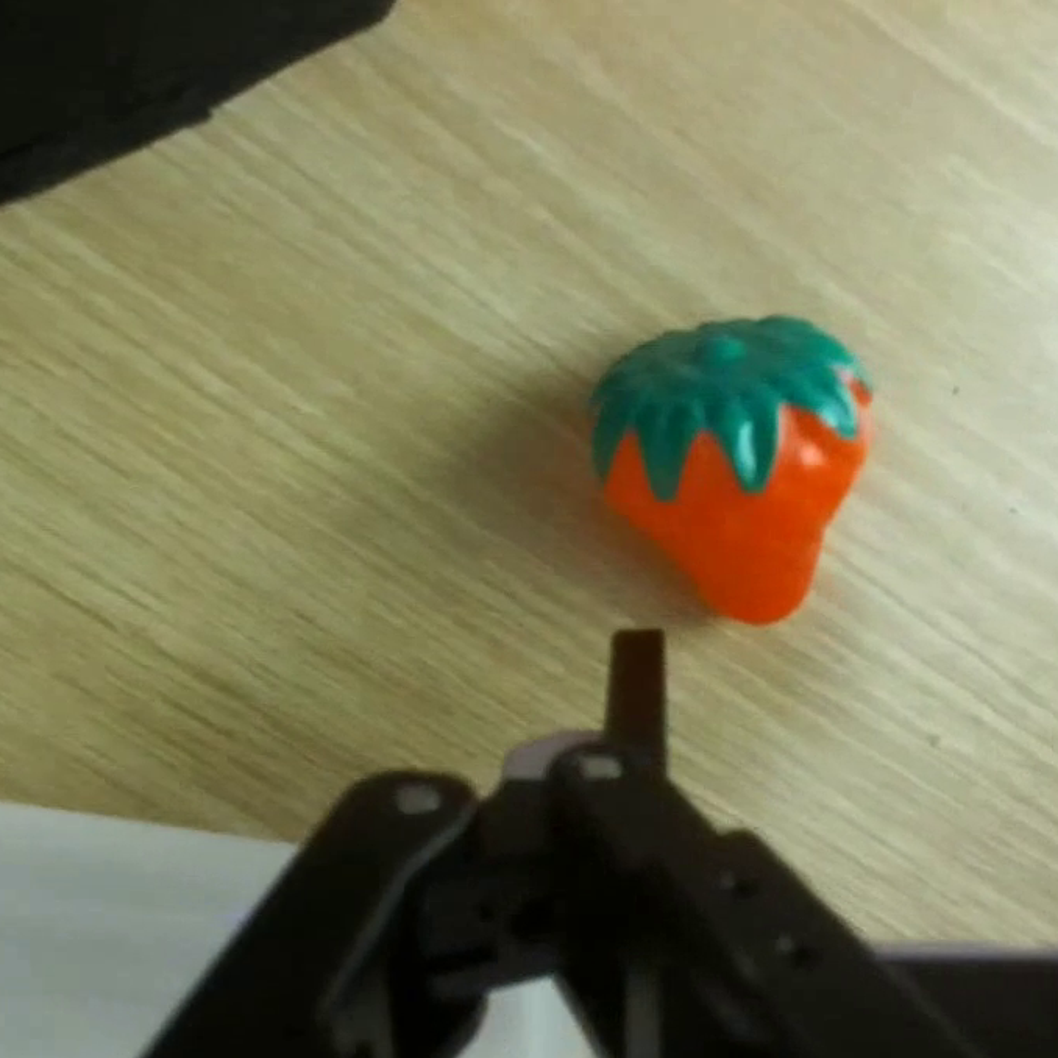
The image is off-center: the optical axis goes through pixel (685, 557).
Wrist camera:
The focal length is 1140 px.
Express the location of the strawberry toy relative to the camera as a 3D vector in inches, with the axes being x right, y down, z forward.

(0.3, -0.5, 6.5)

